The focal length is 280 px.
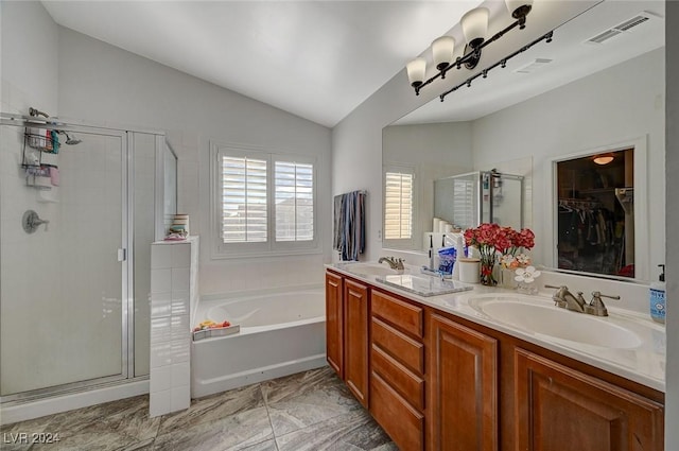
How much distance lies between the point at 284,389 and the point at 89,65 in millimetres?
3359

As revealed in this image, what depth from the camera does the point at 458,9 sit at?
1.59 metres

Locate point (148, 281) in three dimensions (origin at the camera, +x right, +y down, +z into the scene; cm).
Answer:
(-156, 46, 225)

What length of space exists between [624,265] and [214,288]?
318 cm

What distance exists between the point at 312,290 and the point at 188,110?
7.88 ft

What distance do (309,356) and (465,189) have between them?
6.02ft

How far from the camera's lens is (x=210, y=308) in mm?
2682

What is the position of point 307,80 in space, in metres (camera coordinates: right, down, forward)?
(-0.30, -1.36, 2.57)

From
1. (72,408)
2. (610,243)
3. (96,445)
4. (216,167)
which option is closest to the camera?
(610,243)

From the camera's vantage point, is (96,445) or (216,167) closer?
(96,445)

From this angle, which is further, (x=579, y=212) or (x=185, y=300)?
(x=185, y=300)

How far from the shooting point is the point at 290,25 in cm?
191

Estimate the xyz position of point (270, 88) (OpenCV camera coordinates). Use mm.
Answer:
(-720, -1418, 2859)

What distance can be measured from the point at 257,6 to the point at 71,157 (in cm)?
183

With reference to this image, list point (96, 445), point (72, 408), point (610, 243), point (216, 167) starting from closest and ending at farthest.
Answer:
point (610, 243) < point (96, 445) < point (72, 408) < point (216, 167)

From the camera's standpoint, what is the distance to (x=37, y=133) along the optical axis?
78.3 inches

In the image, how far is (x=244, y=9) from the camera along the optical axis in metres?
1.84

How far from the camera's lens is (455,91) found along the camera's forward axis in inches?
69.8

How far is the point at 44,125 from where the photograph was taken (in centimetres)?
196

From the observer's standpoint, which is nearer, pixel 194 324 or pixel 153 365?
pixel 153 365

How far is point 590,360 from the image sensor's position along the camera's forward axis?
70 centimetres

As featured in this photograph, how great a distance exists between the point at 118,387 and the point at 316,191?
8.43ft

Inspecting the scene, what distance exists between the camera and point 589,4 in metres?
1.13
